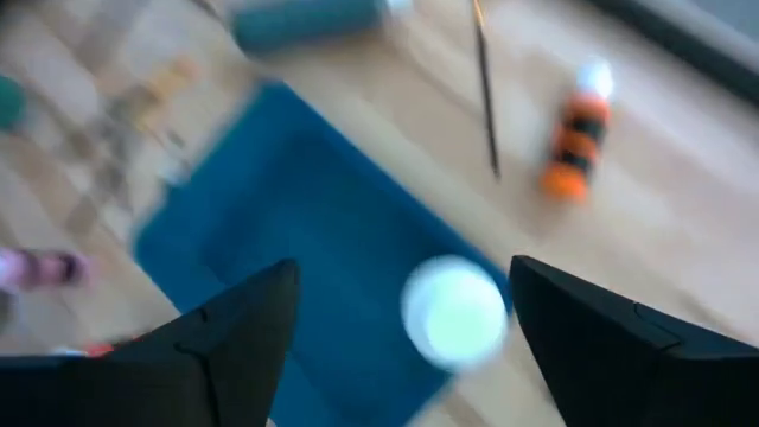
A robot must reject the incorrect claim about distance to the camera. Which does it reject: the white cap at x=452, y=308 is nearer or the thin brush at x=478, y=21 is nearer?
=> The thin brush is nearer
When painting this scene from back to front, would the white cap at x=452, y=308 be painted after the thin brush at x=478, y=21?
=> Yes
